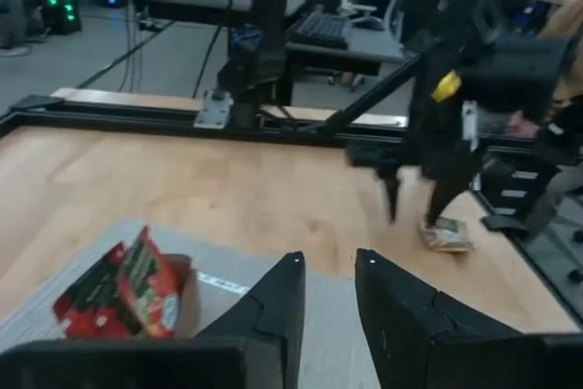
To bring the tool in line with the lone sachet at pixel (445, 235), nudge it right.
The forward distance from the fingertips along the approach axis to the lone sachet at pixel (445, 235) is 11.8 inches.
